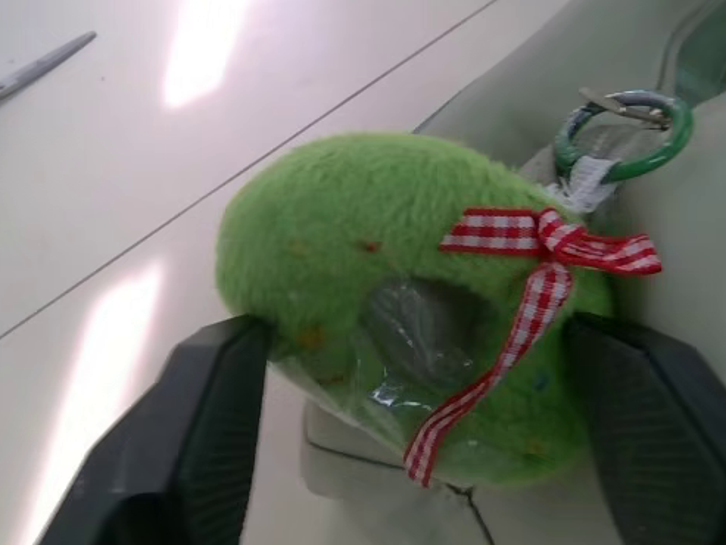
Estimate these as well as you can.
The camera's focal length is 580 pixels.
- How far away from the viewer does the point at (432, 258) sit?
(A) 9.4 cm
(B) 40.4 cm
(C) 19.5 cm
(D) 83.6 cm
- (A) 9.4 cm
- Estimate how far from the lens the plush at pixel (411, 305) is.
(A) 9.8 cm
(B) 4.9 cm
- (A) 9.8 cm
- Estimate the real-world distance between the point at (377, 293) and the plush at pixel (411, 305).
- 0.6 cm.
